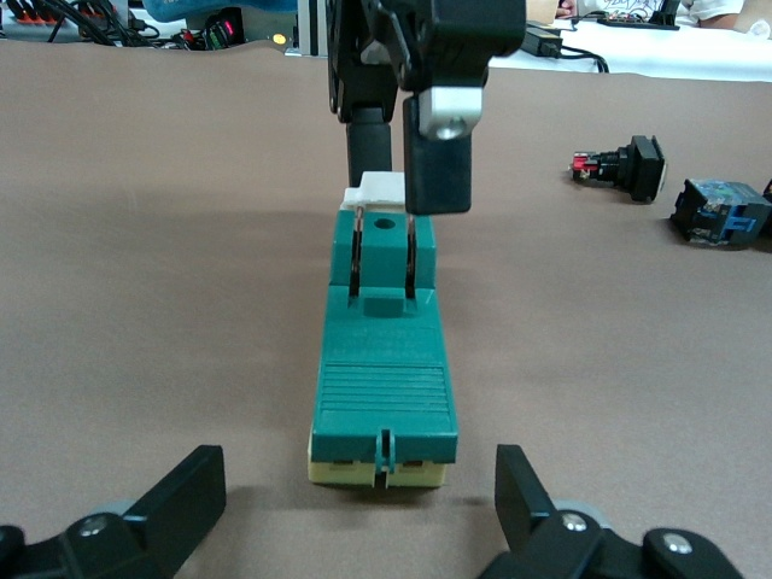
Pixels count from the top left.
1. How far apart sideways are the gripper tips and the load switch near (382, 363), and in what direction? Use a full sentence.
The off-center distance of the load switch near (382, 363) from the gripper centerline is 0.8 cm to the right.
2. What depth would a depth sensor at the camera report for the load switch near (382, 363)? Use a full sentence.
From the lens, the load switch near (382, 363) is about 15.4 cm away.
3. How much do I need to move up or down, in my own frame, to center the gripper on the load switch near (382, 363)? Use a full sentence.
In the eye-in-hand camera, the up/down gap between the gripper's aim and the load switch near (382, 363) is 4.0 cm up.
